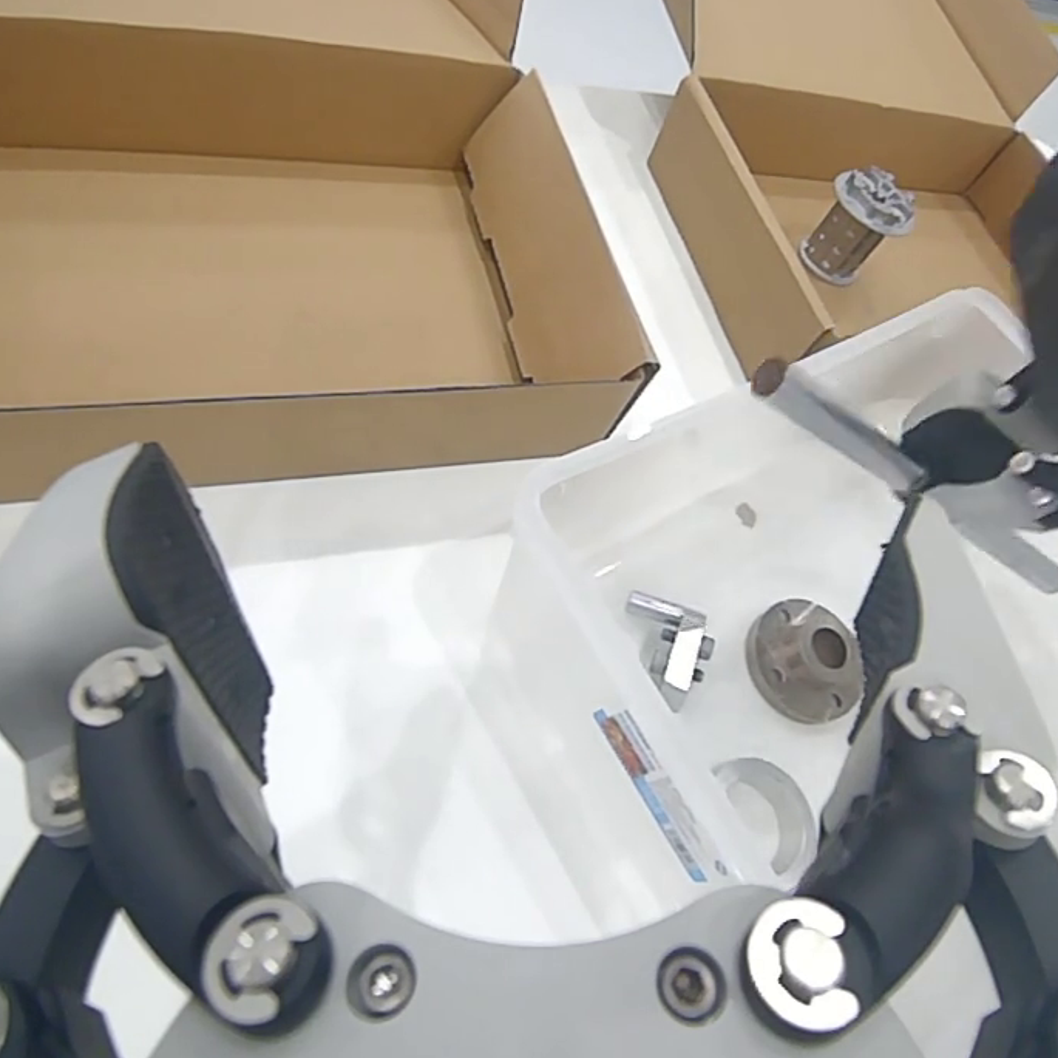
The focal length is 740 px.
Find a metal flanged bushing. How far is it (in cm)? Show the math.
Position in the image: (800, 649)
Edges: (789, 600), (819, 723)
Size in pixels = sqrt((819 - 789)**2 + (723 - 600)**2) = 127 px
Real size ~ 5.4 cm
Distance = focal length * real size / size in pixels = 740 * 5.4 / 127 = 31.5 cm
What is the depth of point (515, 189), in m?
0.397
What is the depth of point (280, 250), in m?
0.385
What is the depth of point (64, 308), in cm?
33.3
